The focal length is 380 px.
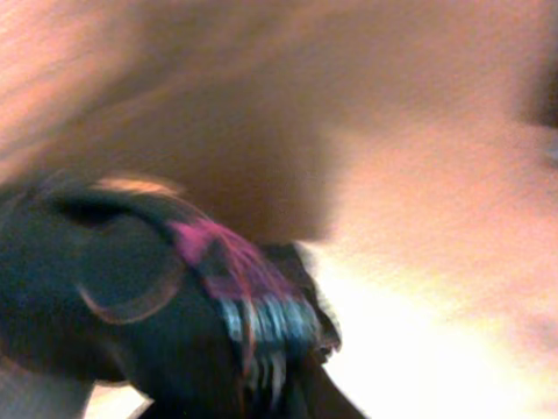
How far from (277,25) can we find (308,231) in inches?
4.09

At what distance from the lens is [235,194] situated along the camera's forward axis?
0.650 feet

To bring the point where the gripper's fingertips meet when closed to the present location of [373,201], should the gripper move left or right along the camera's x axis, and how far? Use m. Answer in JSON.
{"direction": "right", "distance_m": 0.056}

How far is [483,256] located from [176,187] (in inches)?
6.36

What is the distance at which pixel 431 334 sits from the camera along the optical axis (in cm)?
20.6

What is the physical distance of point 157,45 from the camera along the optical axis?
0.614 feet

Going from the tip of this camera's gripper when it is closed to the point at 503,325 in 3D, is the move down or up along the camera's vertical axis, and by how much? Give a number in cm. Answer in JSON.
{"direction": "down", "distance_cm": 2.5}

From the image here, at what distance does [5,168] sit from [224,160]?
0.416 ft

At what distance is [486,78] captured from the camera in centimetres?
18.5

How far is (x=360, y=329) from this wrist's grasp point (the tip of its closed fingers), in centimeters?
12.8

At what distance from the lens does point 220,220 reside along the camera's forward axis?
200 millimetres

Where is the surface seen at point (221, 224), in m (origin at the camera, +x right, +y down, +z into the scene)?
(-0.031, 0.008, 0.200)

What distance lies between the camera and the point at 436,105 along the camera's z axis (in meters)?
0.188

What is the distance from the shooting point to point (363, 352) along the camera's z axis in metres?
0.209

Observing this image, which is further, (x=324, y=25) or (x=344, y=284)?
(x=344, y=284)

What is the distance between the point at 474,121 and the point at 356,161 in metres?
0.058

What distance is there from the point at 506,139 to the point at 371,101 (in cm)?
6.6

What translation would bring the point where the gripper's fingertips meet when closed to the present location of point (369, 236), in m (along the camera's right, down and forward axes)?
(0.054, -0.020, 0.105)

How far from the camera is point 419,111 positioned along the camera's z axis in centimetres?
18.8

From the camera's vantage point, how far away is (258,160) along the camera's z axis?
195 mm

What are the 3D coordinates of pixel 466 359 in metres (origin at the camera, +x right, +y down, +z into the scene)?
(0.099, 0.079, 0.208)

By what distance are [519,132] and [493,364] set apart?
0.121 m

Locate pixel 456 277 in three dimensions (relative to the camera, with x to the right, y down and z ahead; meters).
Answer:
(0.090, 0.035, 0.201)

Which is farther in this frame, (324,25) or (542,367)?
(542,367)
